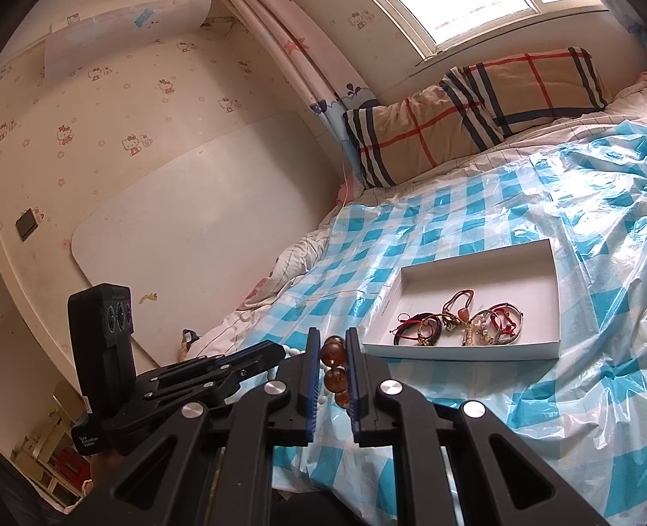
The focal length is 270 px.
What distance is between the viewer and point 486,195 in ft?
1.977

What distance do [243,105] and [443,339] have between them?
136.1 cm

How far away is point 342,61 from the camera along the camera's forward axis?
1005 mm

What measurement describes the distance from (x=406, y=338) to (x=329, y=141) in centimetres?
129.8

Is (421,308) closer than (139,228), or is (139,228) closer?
(421,308)

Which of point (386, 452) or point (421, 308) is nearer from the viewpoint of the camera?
point (386, 452)

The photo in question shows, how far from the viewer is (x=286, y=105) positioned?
53.31 inches

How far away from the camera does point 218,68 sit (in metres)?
1.087

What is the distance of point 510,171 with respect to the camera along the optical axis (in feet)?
1.960

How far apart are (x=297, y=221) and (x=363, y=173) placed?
15.10 inches

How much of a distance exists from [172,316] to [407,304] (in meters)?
0.749

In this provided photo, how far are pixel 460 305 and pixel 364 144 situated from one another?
93.2cm

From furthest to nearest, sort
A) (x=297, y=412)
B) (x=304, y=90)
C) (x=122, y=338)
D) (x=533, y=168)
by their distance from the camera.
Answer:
1. (x=304, y=90)
2. (x=533, y=168)
3. (x=122, y=338)
4. (x=297, y=412)

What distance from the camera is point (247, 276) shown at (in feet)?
3.376

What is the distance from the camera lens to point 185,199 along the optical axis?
90.2cm

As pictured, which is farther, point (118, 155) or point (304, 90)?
point (304, 90)

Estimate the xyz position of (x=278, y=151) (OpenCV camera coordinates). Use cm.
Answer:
(-22.8, -56.1, 124.7)

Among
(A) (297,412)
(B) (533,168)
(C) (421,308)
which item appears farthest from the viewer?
(B) (533,168)

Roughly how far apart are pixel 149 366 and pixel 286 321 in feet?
1.712

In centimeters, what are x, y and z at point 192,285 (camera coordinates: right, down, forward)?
(-46.5, 7.8, 86.7)

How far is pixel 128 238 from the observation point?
0.729 meters

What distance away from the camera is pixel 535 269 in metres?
0.308

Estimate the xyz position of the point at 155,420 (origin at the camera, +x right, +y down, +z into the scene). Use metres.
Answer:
(-0.098, 0.089, 0.111)
